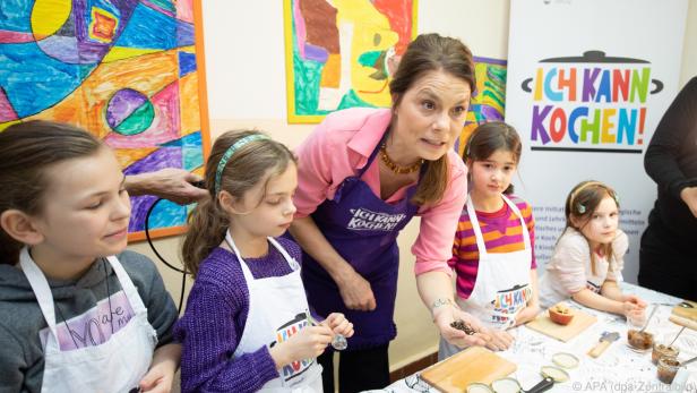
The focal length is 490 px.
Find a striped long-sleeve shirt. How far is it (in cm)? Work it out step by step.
Position in the image: (493, 240)
Edge pixels: (454, 270), (530, 206)
Apparent size = √((530 − 454)² + (270 − 206)²) = 99 px
Real size ≈ 28.9 cm
Distance from the camera = focal length × real size ÷ apparent size = 490 × 28.9 ÷ 99 = 143.0 cm
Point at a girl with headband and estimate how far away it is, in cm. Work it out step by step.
Position in the image: (590, 254)
Edge pixels: (590, 181), (591, 307)
Apparent size = √((591 − 590)² + (307 − 181)²) = 126 px
Real size ≈ 38.8 cm
Distance from the camera = focal length × real size ÷ apparent size = 490 × 38.8 ÷ 126 = 150.9 cm
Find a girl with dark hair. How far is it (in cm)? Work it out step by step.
Position in the image: (495, 239)
Edge pixels: (495, 124), (495, 348)
Apparent size = 348 − 124 = 224 px
Real size ≈ 64.7 cm
Distance from the camera = focal length × real size ÷ apparent size = 490 × 64.7 ÷ 224 = 141.5 cm
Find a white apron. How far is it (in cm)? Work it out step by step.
Position in the image: (496, 282)
Edge pixels: (458, 351), (517, 207)
Apparent size = √((517 − 458)² + (351 − 207)²) = 156 px
Real size ≈ 43.8 cm
Distance from the camera = focal length × real size ÷ apparent size = 490 × 43.8 ÷ 156 = 137.6 cm
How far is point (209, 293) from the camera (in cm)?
93.2
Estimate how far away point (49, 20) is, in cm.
115.5
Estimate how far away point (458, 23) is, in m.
2.105
